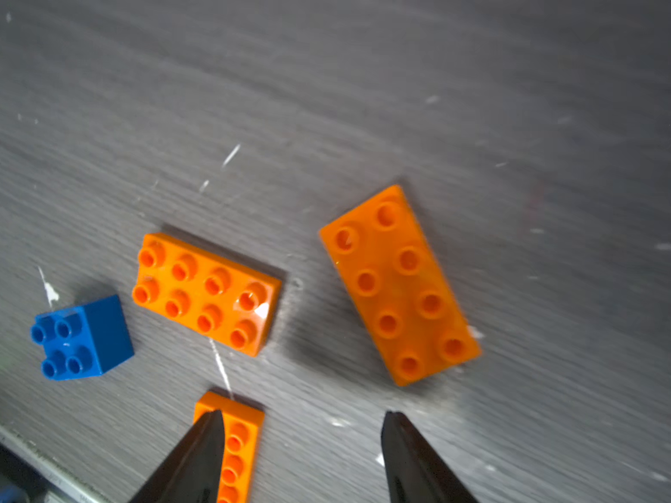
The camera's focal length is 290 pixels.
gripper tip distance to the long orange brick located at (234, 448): 5cm
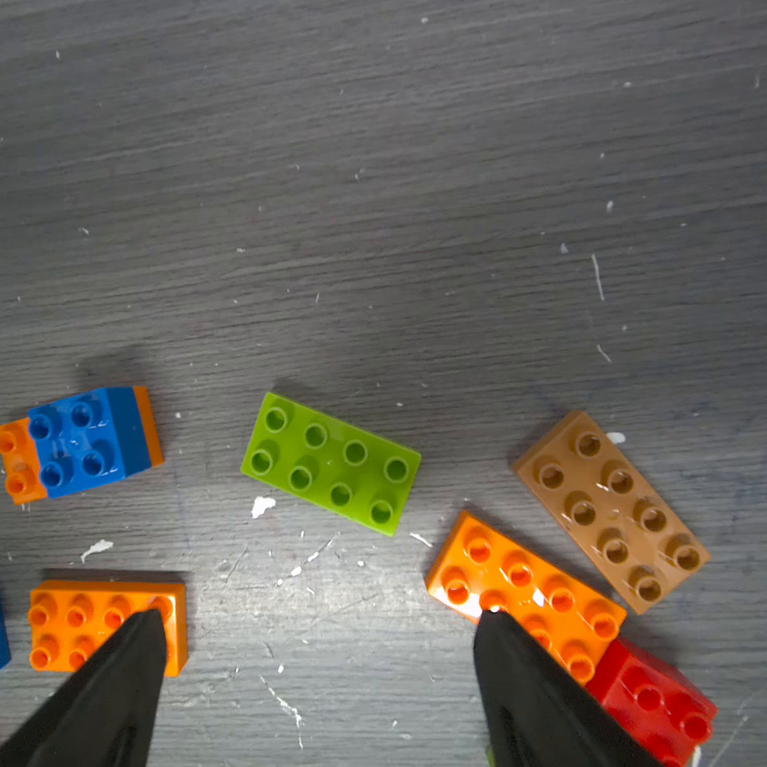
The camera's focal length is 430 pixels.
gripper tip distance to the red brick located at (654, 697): 12cm
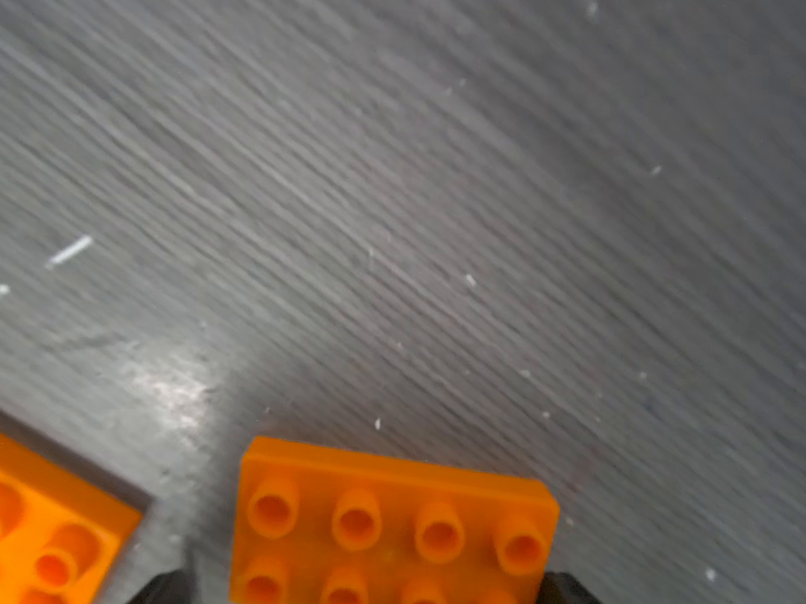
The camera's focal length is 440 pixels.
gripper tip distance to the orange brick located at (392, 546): 2cm
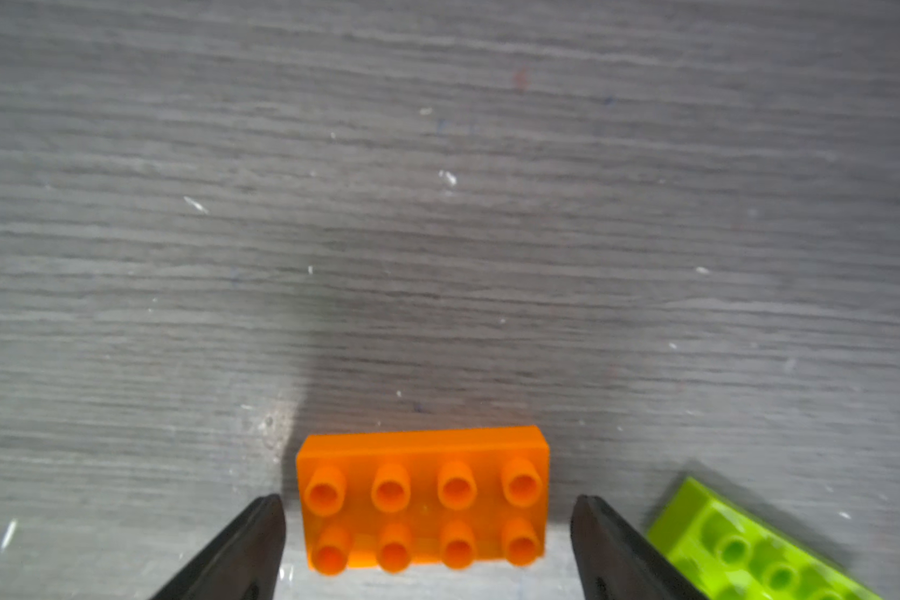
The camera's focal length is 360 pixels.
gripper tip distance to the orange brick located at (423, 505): 1cm
